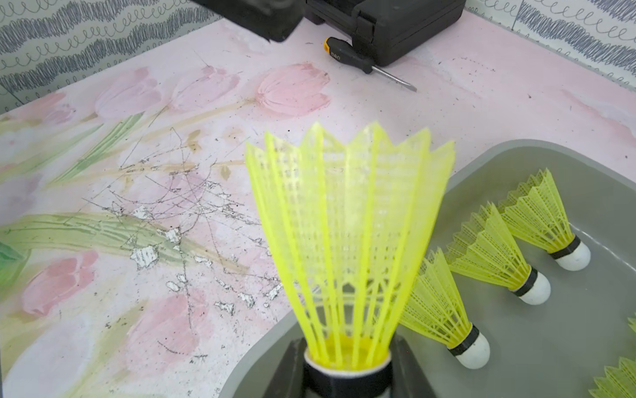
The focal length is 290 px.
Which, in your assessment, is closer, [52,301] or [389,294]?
[389,294]

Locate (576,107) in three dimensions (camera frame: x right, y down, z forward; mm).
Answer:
(327, -108, 339)

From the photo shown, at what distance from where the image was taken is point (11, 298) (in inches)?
12.10

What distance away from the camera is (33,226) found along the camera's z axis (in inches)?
13.75

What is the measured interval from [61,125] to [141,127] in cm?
11.9

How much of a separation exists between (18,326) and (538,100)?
60.0cm

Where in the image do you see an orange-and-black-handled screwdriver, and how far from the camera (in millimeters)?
(363, 62), 405 millimeters

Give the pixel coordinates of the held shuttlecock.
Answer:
(346, 240)

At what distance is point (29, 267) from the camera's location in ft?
1.058

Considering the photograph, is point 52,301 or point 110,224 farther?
point 110,224

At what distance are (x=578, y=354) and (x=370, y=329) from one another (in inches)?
9.50

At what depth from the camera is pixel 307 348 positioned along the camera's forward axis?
90 mm

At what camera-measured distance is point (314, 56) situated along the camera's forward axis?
452 mm

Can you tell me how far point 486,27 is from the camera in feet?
1.459

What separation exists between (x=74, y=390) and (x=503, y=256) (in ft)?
1.158

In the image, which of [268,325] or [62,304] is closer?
[268,325]

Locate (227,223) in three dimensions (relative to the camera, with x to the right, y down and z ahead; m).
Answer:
(-0.093, 0.023, 0.320)

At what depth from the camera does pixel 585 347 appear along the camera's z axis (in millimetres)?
214

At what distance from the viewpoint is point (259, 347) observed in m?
0.193
